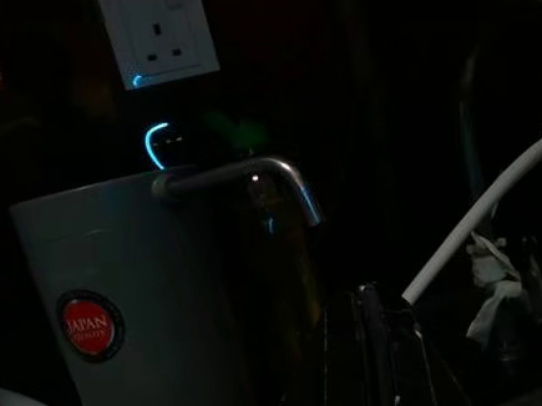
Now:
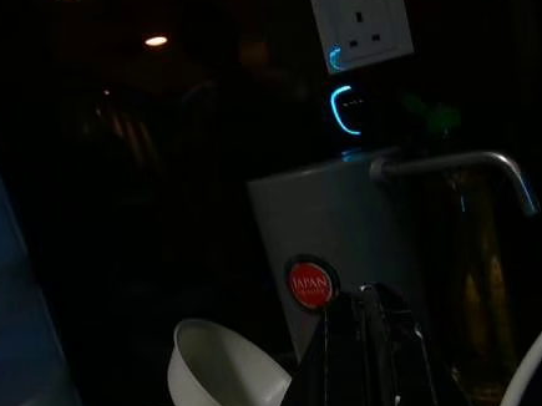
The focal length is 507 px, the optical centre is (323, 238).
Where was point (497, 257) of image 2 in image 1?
[313, 281]
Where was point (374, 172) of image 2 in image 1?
[157, 189]
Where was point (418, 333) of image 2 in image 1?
on the gripper
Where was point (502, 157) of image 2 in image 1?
[284, 164]
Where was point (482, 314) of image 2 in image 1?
[301, 344]
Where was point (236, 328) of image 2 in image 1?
[26, 388]
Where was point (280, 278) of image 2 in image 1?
[55, 320]
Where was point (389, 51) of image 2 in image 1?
[192, 68]
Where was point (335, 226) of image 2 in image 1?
[115, 253]
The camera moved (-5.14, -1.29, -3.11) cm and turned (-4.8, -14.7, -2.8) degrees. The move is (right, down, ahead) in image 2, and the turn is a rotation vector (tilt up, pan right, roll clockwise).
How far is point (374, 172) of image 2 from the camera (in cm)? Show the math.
Match in image 1: (157, 189)
Lens distortion: small
Without the rotation = (157, 189) rotated by (4.8, 14.7, 2.8) degrees = (295, 144)
Disparity in x = 295 - 374 = -79 px
Pixels from centre = 295 - 323 = -28 px
Depth = (focal length * move right - pixels from centre * move ahead) / disparity = (507 * (-5.14) - (-28) * (-3.11)) / (-79) = (-2605.98 - 87.08) / (-79) = -2693.06 / (-79) = 34.1 cm
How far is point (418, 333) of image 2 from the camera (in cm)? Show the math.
Match in image 1: it moves with the camera, so can't triangulate
Depth ≈ 8.2 cm
